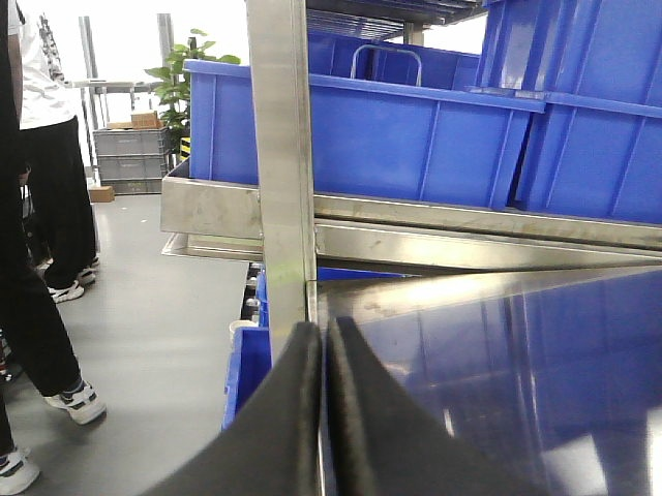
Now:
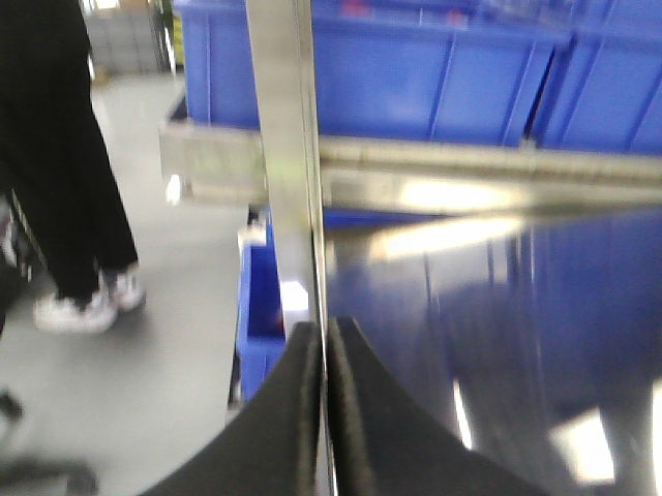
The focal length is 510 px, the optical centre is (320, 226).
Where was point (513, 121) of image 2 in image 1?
[498, 184]
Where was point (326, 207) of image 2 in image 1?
[320, 259]
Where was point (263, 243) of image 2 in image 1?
[255, 326]
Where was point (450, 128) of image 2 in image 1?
[438, 190]
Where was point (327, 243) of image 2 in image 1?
[320, 294]
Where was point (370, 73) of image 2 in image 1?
[362, 135]
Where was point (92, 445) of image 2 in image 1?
out of view
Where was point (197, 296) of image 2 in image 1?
[181, 397]
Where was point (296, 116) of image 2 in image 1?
[292, 165]
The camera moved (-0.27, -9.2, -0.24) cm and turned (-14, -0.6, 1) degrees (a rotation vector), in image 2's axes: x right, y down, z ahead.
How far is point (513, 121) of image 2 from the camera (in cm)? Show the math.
In image 1: (498, 184)
Lens distortion: small
Without the rotation = (498, 184) rotated by (14, 0.6, -1) degrees = (512, 49)
Disparity in y = 49 - 121 = -72 px
Pixels from centre = 49 - 226 = -177 px
Depth = (focal length · move down - pixels from centre · move ahead) / disparity = (510 · (-9.2) - (-177) · (-0.24)) / (-72) = (-4692 - 42.48) / (-72) = -4734.48 / (-72) = 65.8 cm
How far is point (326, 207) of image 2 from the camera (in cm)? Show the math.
In image 1: (320, 259)
Lens distortion: small
Without the rotation = (320, 259) rotated by (14, 0.6, -1) degrees = (325, 133)
Disparity in y = 133 - 207 = -74 px
Pixels from centre = 133 - 226 = -93 px
Depth = (focal length · move down - pixels from centre · move ahead) / disparity = (510 · (-9.2) - (-93) · (-0.24)) / (-74) = (-4692 - 22.32) / (-74) = -4714.32 / (-74) = 63.7 cm
